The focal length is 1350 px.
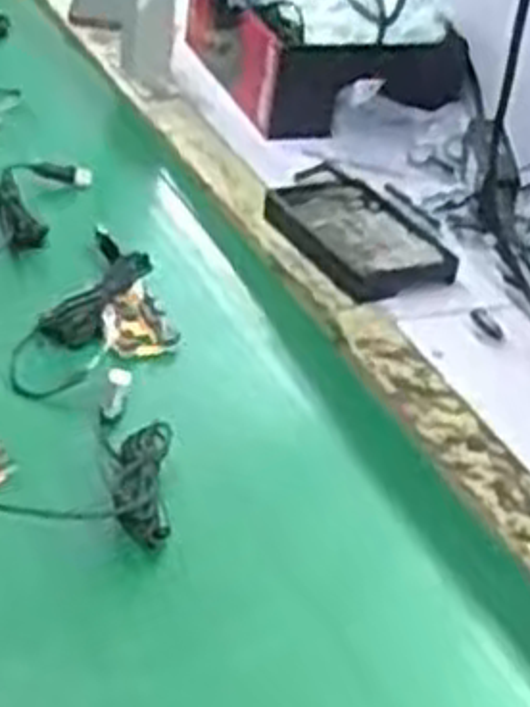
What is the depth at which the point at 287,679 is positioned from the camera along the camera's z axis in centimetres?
69.5

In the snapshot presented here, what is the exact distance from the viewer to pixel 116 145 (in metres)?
1.256

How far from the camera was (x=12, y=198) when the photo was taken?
3.517 ft

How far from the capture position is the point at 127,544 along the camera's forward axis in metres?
0.723

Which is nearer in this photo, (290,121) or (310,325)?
(310,325)

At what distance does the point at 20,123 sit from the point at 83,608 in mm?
630

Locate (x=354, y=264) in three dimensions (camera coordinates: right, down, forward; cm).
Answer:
(6.9, -6.9, 105.1)

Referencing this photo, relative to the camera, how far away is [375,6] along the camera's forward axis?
4.239 ft

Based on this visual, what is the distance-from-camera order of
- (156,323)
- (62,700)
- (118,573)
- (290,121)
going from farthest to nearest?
1. (290,121)
2. (156,323)
3. (118,573)
4. (62,700)

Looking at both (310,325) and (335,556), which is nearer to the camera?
(335,556)

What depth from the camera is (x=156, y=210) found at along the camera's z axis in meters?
1.109

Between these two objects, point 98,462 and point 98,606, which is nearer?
point 98,606

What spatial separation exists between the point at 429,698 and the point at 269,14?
0.852 metres

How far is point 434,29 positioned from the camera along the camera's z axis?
50.94 inches

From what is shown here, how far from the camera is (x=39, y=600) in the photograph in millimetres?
676

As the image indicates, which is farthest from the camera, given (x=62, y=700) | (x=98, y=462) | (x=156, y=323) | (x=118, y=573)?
(x=156, y=323)

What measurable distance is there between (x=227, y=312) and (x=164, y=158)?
335 millimetres

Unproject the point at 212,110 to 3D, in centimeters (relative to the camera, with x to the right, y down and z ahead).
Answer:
(-5.1, -23.5, 130.2)

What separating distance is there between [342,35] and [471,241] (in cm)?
29.6

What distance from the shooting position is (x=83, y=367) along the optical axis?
88.8 cm

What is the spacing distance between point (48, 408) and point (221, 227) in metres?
0.296

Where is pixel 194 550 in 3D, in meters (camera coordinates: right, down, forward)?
(-0.039, 0.109, 0.749)

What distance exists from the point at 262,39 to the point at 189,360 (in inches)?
17.85
